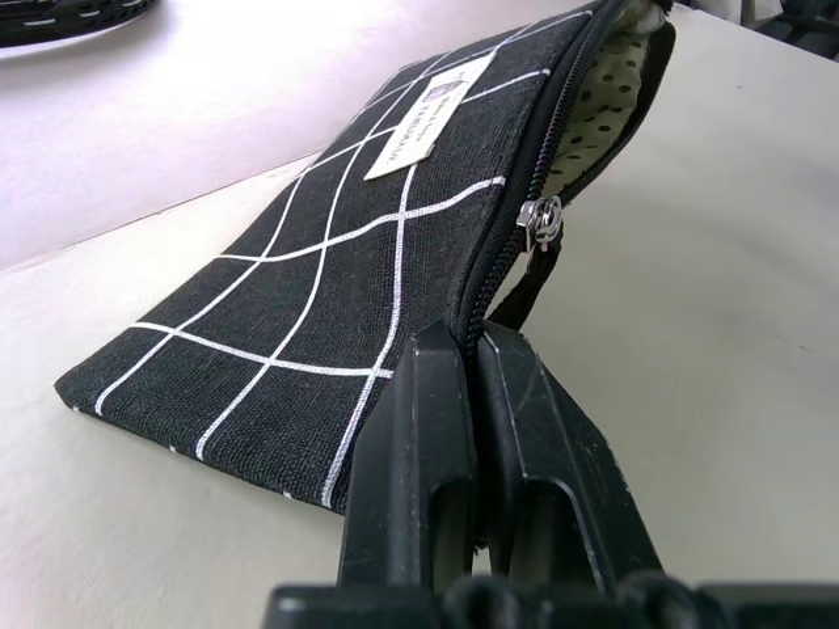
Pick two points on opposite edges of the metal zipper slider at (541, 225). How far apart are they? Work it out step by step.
Real span ≈ 1.0 cm
Edge pixels: (536, 200), (547, 249)
Span in pixels = √((547 - 536)² + (249 - 200)²) = 50 px
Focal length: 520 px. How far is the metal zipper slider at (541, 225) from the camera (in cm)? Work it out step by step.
Distance from the camera = focal length × real span / span in pixels = 520 × 1.0 / 50 = 10.4 cm
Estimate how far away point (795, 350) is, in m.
0.206
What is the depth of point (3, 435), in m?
0.134
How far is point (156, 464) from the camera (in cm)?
13.4
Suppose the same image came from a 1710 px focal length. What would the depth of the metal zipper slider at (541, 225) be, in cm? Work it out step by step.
Distance from the camera = focal length × real span / span in pixels = 1710 × 1.0 / 50 = 34.2 cm
